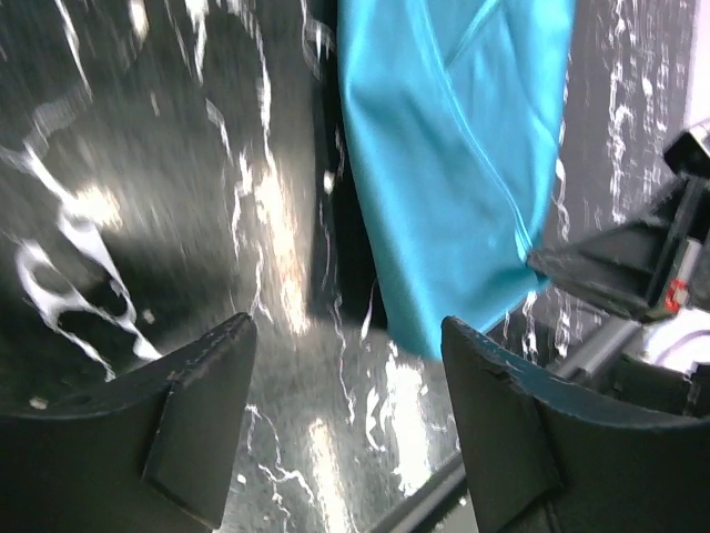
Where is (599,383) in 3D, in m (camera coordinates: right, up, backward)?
(0.258, -0.120, -0.455)

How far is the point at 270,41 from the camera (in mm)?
164

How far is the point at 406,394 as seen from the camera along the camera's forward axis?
9.86 inches

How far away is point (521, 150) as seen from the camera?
0.287 m

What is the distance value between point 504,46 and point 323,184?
163mm

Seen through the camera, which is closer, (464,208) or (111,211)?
(111,211)

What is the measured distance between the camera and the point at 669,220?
0.292 metres

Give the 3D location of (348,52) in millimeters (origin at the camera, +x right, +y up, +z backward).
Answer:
(-3, 93, -183)

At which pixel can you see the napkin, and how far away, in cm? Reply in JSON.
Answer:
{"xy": [445, 146], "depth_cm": 23.4}

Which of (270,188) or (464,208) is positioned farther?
(464,208)

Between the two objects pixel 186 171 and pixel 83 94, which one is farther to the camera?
pixel 186 171

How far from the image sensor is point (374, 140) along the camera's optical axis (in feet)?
0.654

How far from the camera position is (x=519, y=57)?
27.5cm

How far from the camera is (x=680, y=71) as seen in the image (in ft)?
1.762

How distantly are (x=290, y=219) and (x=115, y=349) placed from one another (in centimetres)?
8.0

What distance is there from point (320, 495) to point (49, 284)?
15.7 cm

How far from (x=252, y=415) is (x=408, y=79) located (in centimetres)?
17.0

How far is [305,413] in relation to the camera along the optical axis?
0.661 feet
